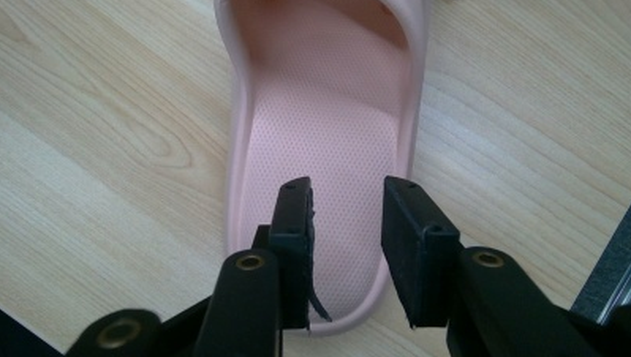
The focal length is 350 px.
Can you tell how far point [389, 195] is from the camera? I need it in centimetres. approx. 9.5 centimetres
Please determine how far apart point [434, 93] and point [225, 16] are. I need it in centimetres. approx. 12.4 centimetres
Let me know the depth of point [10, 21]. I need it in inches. approx. 7.8 inches
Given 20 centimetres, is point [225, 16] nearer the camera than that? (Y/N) Y
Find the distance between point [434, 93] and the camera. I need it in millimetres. approx. 198 millimetres
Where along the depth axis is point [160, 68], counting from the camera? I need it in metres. approx. 0.196 metres
